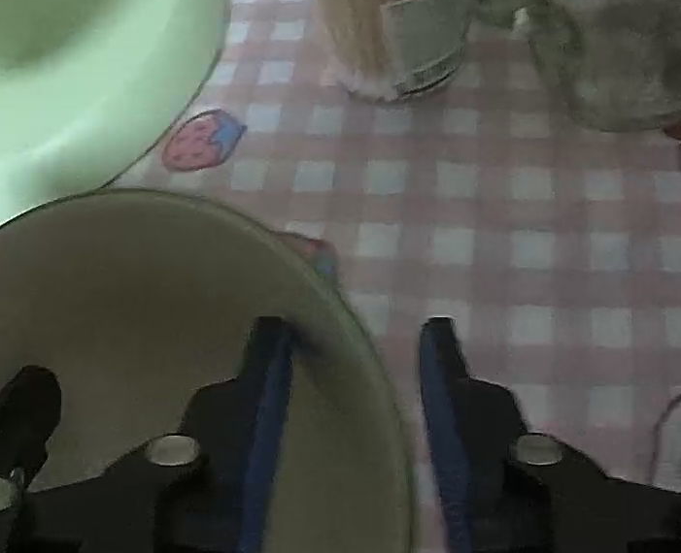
direct distance the pink checked tablecloth at pixel column 551, row 220–point column 157, row 462 (m): 0.143
direct distance point column 125, row 513–point column 196, row 309 (m): 0.072
direct distance point column 123, row 209–point column 355, row 266 (m): 0.080
direct distance point column 587, row 297–point column 554, row 402 (m): 0.034
the pink checked tablecloth at pixel column 551, row 220 range from camera (m): 0.180
point column 125, row 513 depth (m): 0.069
depth at point column 587, row 297 (m): 0.169
